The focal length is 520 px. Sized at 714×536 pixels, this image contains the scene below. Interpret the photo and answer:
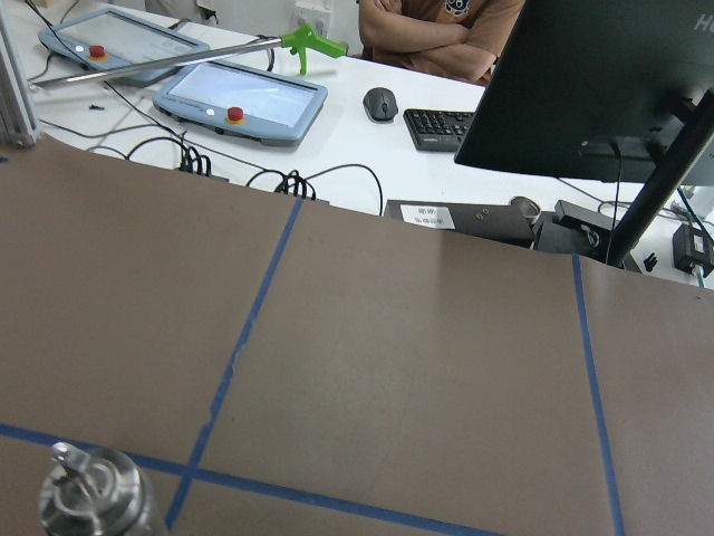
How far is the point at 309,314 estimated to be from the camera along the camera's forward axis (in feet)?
1.962

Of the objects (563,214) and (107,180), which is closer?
(107,180)

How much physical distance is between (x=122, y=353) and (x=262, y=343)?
0.465ft

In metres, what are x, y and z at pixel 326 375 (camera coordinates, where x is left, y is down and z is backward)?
(0.034, 0.116, -0.547)

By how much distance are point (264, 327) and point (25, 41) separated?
3.164ft

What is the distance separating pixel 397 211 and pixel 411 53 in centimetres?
79.9

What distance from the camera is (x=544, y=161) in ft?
2.588

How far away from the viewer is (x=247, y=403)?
1.680 ft

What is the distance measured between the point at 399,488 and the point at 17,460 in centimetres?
33.7

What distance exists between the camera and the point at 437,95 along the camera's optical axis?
122.1 cm

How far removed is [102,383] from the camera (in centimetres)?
50.2

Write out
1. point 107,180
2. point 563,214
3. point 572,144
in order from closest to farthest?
point 107,180 → point 572,144 → point 563,214

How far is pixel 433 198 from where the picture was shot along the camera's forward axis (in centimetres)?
95.1

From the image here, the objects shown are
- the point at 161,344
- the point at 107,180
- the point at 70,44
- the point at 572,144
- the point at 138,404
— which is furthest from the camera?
the point at 70,44

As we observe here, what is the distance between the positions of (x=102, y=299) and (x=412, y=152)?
26.30 inches

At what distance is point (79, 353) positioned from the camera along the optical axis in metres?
0.519

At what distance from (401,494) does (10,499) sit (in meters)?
0.331

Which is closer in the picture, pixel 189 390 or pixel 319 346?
pixel 189 390

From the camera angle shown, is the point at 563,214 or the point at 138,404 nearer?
the point at 138,404

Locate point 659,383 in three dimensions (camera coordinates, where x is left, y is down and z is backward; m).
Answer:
(-0.358, 0.139, -0.611)

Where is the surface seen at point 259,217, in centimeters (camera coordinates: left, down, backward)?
(13.3, -6.6, -69.3)

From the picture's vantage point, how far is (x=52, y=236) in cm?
61.5

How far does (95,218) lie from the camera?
644 millimetres
